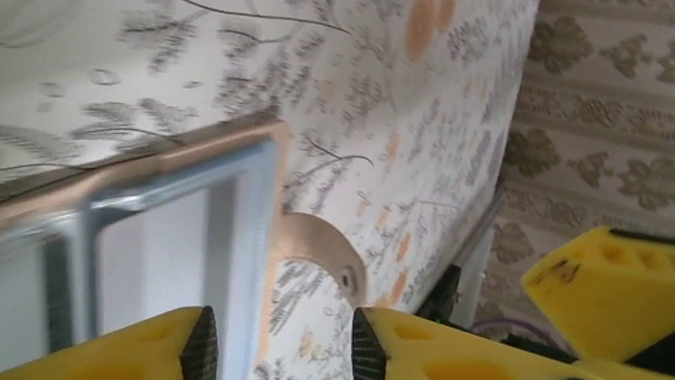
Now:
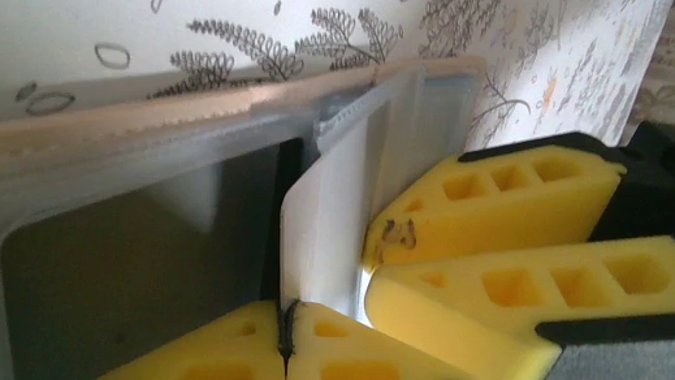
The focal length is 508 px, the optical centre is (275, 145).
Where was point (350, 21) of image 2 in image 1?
[129, 109]
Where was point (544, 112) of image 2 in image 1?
[391, 163]
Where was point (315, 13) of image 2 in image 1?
[86, 107]
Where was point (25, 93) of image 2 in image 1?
out of view
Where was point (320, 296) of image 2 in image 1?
hidden
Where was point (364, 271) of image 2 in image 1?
hidden
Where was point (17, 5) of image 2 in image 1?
out of view
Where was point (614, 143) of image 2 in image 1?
[492, 182]
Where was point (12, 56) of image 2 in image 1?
out of view
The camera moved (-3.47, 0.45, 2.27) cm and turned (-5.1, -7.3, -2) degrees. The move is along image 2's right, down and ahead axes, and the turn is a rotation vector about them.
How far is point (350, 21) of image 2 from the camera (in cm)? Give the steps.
Same point in image 1: (129, 109)
Lens distortion: small
With the camera's turn undone = (129, 109) rotated by (5.1, 7.3, 2) degrees = (198, 61)
Shift in x = 198 − 350 = -152 px
Pixels from centre = 198 − 275 = -77 px
Depth = (focal length × move right − pixels from centre × move ahead) / shift = (508 × (-3.47) − (-77) × 2.27) / (-152) = (-1762.76 − (-174.79)) / (-152) = -1587.97 / (-152) = 10.4 cm
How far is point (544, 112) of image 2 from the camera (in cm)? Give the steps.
Same point in image 1: (391, 163)
Lens distortion: small
With the camera's turn undone = (391, 163) rotated by (5.1, 7.3, 2) degrees = (462, 123)
Shift in x = 462 − 544 = -82 px
Pixels from centre = 462 − 275 = 187 px
Depth = (focal length × move right − pixels from centre × move ahead) / shift = (508 × (-3.47) − 187 × 2.27) / (-82) = (-1762.76 − 424.49) / (-82) = -2187.25 / (-82) = 26.7 cm
